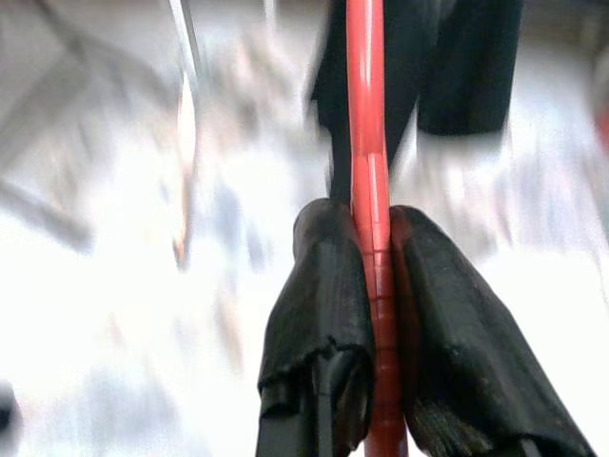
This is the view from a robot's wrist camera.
Tell me whether the point at 161,400 is closer to the camera than the point at 50,223.
a. No
b. Yes
b
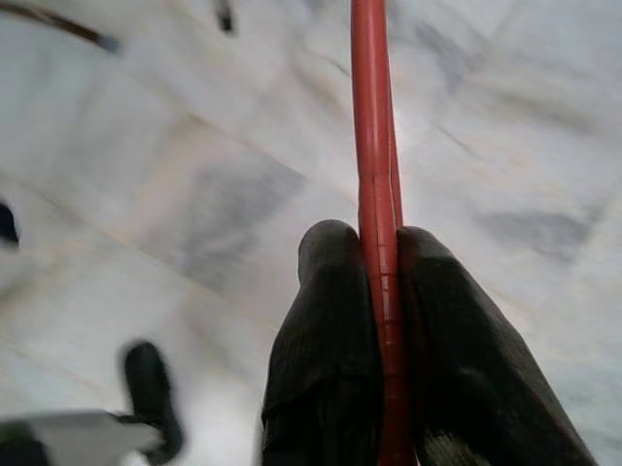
Tell me whether the point at 401,393 is closer to the camera than the point at 93,229.
a. Yes
b. No
a
